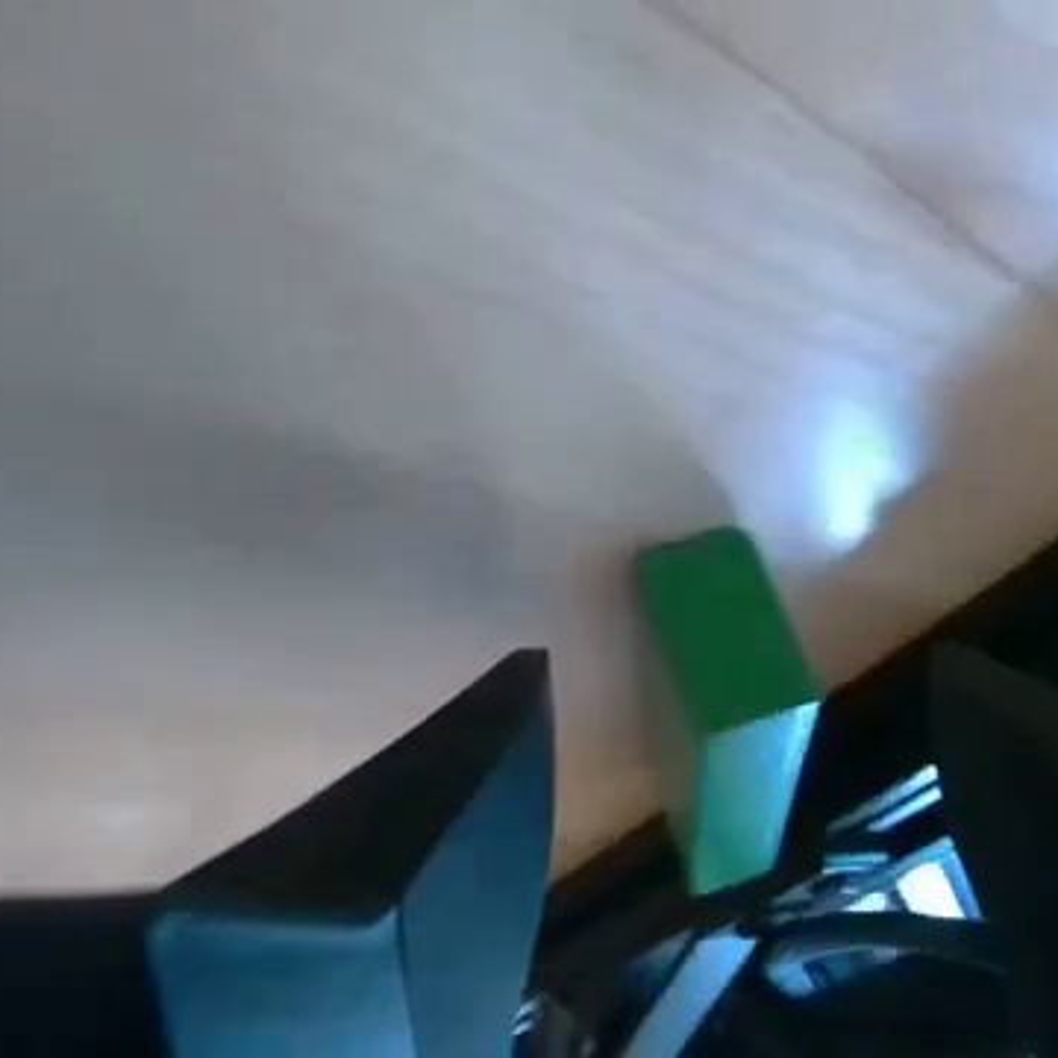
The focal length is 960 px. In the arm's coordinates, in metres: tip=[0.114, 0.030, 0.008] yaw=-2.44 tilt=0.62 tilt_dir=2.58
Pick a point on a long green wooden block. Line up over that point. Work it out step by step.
Long green wooden block: at (721, 706)
Going straight down, the gripper lands at: (752, 689)
Offset right in the image ≈ -0.005 m
Offset up in the image ≈ 0.004 m
Image right, in the arm's axes = (cos(yaw), sin(yaw)) = (cos(-2.44), sin(-2.44)) = (-0.764, -0.645)
Image up, in the arm's axes = (-sin(yaw), cos(yaw)) = (0.645, -0.764)
Move = offset right * image right + offset up * image up = -0.005 * (-0.764, -0.645) + 0.004 * (0.645, -0.764) = (0.006, 0.000) m
New position = tip + move = (0.114, 0.030) + (0.006, 0.000) = (0.120, 0.030) m
Distance to move = sqrt(0.006^2 + 0.000^2) = 0.006 m
Lined up already (within 0.02 m)? 0.006 < 0.02, so yes
